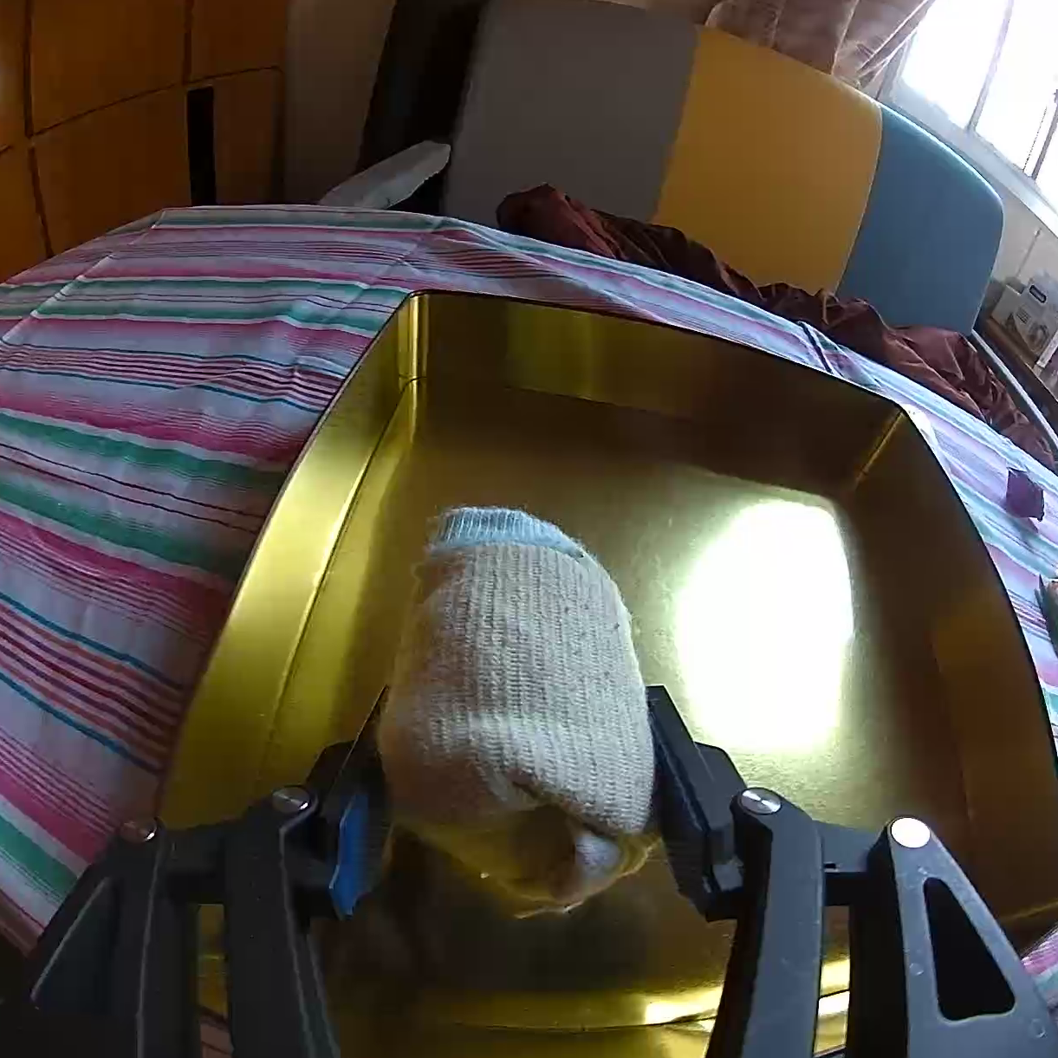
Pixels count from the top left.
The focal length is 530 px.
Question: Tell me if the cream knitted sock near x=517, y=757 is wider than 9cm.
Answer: No

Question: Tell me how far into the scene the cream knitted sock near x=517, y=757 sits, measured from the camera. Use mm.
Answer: 77mm

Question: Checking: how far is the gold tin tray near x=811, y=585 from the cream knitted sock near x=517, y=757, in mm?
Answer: 193mm

